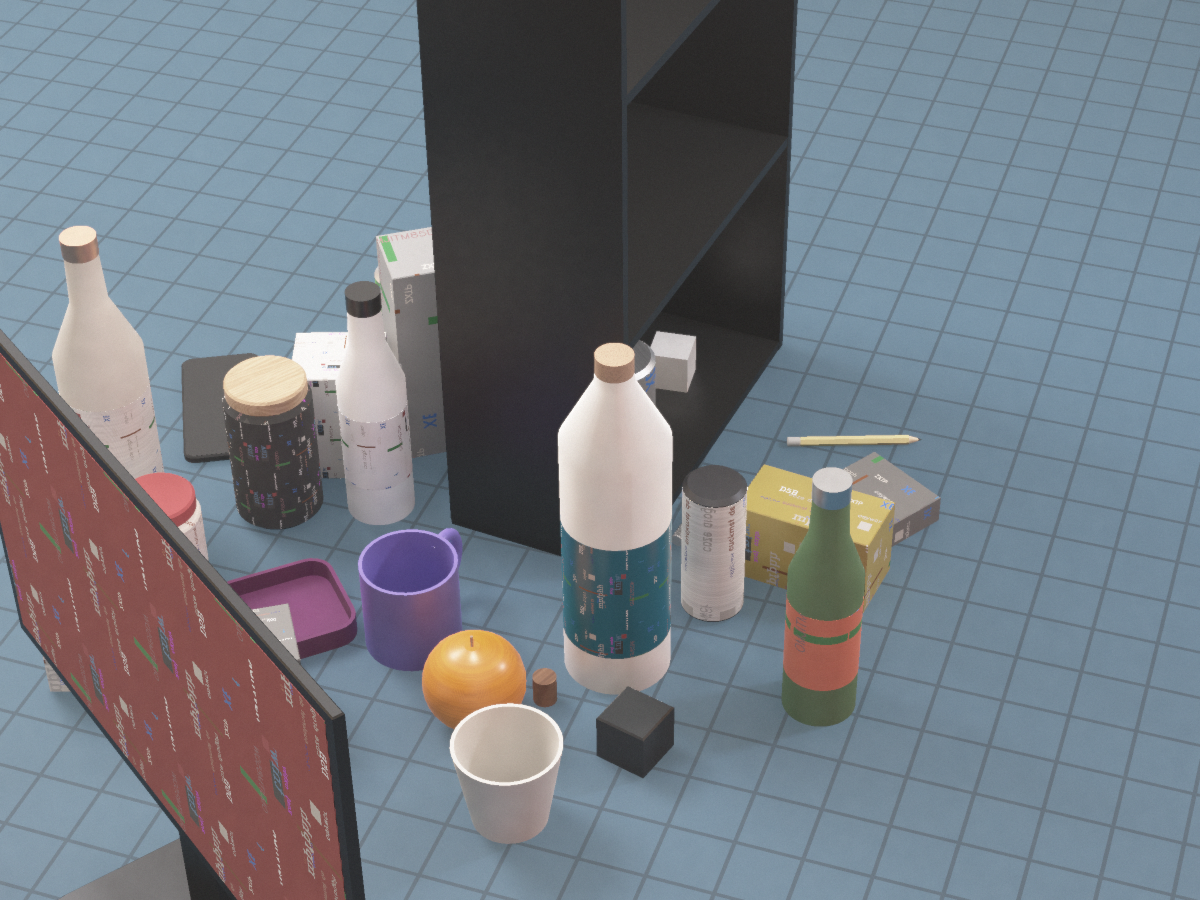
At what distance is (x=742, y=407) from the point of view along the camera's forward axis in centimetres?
223.9

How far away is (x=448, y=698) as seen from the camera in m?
1.86

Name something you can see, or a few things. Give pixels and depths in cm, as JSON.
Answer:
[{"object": "pencil", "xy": [851, 440], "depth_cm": 218.7}, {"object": "cup", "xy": [507, 757], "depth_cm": 184.5}]

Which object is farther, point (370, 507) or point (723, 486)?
point (370, 507)

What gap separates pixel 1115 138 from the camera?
8.556 feet

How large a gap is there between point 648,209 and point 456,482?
0.952 ft

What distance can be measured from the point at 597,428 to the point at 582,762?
27.8cm

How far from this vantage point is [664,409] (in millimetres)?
2222

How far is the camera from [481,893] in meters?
1.78

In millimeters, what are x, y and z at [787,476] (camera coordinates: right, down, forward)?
(160, 23, 2038)

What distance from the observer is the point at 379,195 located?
2.54 m

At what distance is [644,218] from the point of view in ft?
6.75

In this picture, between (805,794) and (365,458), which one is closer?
(805,794)

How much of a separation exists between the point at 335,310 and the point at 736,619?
1.946 ft

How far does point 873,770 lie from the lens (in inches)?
73.69

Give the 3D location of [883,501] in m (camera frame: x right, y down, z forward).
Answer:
(0.239, 0.043, 2.011)

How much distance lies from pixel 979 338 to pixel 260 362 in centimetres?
71.2

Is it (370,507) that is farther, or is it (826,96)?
(826,96)
